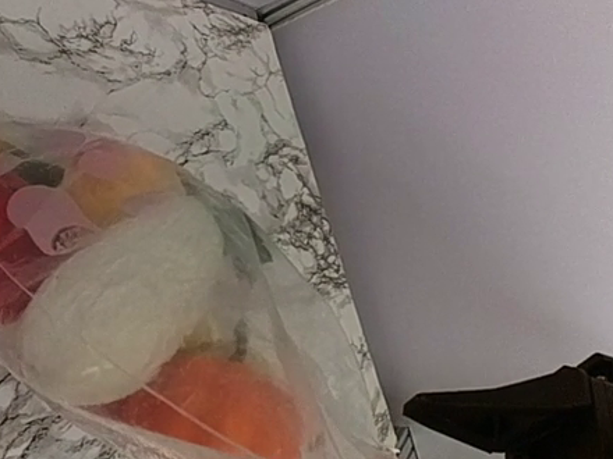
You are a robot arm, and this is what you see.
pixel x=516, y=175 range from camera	60.1 cm
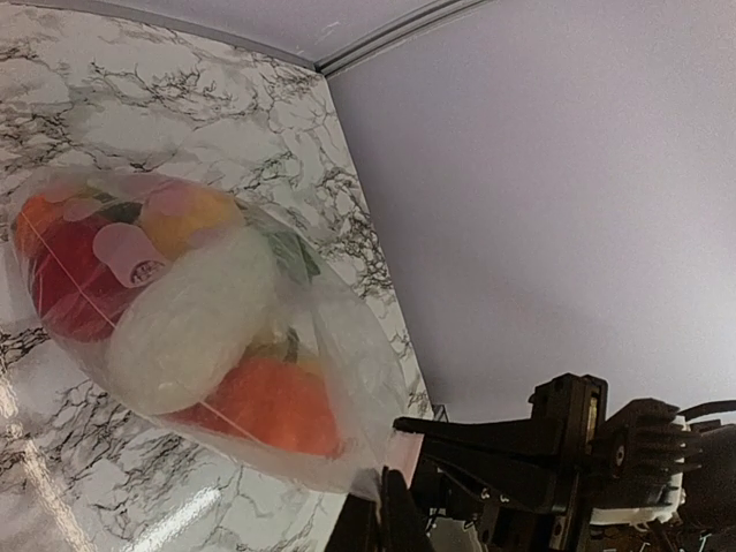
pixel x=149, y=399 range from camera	13.6 cm
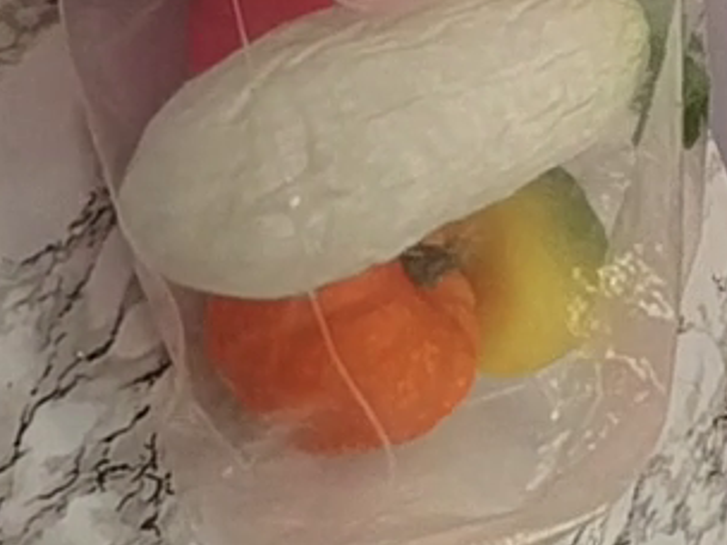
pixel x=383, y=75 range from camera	13.9 cm
